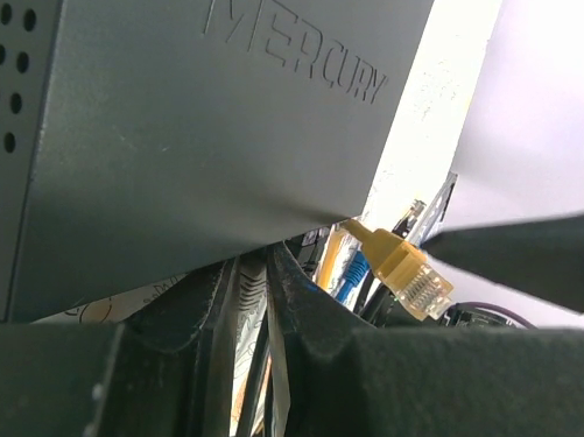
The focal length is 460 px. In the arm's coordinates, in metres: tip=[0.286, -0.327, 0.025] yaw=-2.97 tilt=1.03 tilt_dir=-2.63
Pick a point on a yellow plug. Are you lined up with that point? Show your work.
Yellow plug: at (398, 265)
Where the gripper would land if lowered vertically: (251, 248)
Offset right in the picture: about 0.008 m
Offset up in the picture: about 0.009 m (as if seen from straight overhead; perspective puts the point's pixel below the landing spot)
Picture right, in the arm's axes = (cos(yaw), sin(yaw)) = (cos(-2.97), sin(-2.97)) = (-0.985, -0.171)
Picture up, in the arm's axes = (-sin(yaw), cos(yaw)) = (0.171, -0.985)
Move = offset right * picture right + offset up * picture up = 0.008 * (-0.985, -0.171) + 0.009 * (0.171, -0.985) = (-0.006, -0.010) m
Goal = tip + move = (0.286, -0.327) + (-0.006, -0.010) = (0.280, -0.337) m
Distance to move = sqrt((-0.006)^2 + (-0.010)^2) = 0.012 m
Lined up (within 0.02 m)? 0.012 < 0.02, so yes
